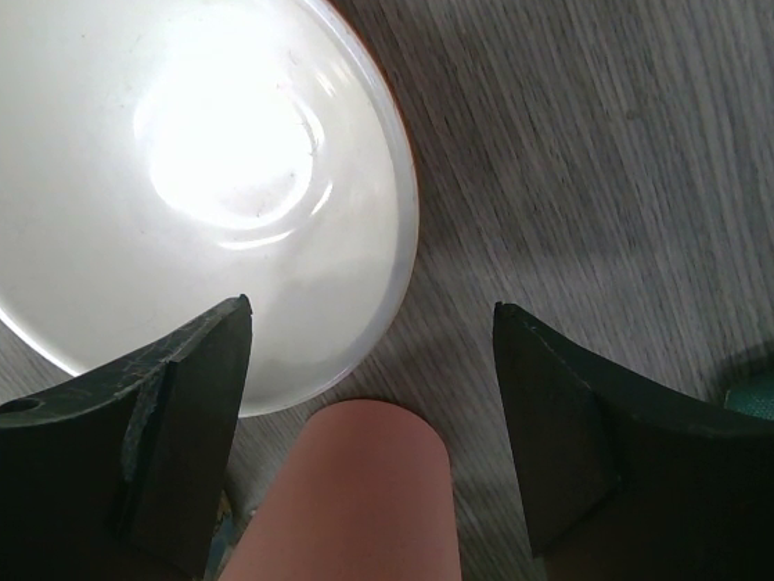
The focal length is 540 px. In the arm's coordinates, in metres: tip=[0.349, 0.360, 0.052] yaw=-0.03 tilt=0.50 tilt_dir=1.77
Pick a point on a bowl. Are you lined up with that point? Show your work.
Bowl: at (171, 136)
Going straight down, the gripper lands at: (370, 313)
Offset right in the picture ≈ -0.063 m
Offset up in the picture ≈ 0.042 m
Picture right, in the arm's axes = (cos(yaw), sin(yaw)) = (cos(-0.03), sin(-0.03)) = (1.000, -0.030)
Picture up, in the arm's axes = (-sin(yaw), cos(yaw)) = (0.030, 1.000)
Move = offset right × picture right + offset up × picture up = -0.063 × (1.000, -0.030) + 0.042 × (0.030, 1.000) = (-0.062, 0.044) m
Goal = tip + move = (0.349, 0.360) + (-0.062, 0.044) = (0.287, 0.404) m
Length of the move = √((-0.062)² + 0.044²) = 0.076 m
Lined up (within 0.02 m)? 0.076 ≥ 0.02, so no
